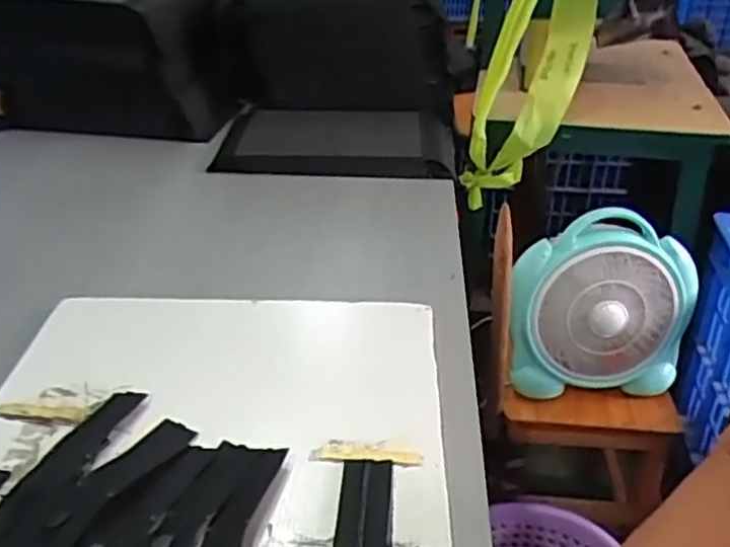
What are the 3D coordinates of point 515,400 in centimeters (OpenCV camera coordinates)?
(19.6, 16.6, 97.6)

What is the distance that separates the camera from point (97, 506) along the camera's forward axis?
0.424 metres

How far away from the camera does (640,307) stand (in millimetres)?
933

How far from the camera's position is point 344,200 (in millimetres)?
920

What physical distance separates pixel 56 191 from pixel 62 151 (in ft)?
0.174

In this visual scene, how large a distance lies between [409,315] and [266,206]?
0.351 meters

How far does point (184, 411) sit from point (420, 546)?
1.008 ft

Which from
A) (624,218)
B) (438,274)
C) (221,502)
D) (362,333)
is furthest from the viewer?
(438,274)

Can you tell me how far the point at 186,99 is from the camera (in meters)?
1.008

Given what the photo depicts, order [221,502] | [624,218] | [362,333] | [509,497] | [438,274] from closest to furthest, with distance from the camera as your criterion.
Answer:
[221,502]
[362,333]
[624,218]
[509,497]
[438,274]

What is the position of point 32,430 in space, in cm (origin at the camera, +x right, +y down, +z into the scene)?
(-22.1, 10.4, 49.5)

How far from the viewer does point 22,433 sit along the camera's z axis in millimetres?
493

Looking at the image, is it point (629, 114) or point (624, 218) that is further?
point (629, 114)

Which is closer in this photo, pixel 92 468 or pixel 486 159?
pixel 92 468

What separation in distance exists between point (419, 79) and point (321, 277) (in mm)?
341

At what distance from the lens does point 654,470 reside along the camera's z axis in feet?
3.223

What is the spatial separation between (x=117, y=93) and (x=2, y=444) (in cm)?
56.9

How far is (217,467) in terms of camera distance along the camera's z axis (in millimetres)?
466

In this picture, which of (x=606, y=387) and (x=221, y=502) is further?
(x=606, y=387)

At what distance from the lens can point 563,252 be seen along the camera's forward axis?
92.0 cm

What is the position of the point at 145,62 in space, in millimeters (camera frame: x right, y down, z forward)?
(-272, -262, 924)

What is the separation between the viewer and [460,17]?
8.665 feet

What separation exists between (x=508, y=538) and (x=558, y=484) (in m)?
0.322
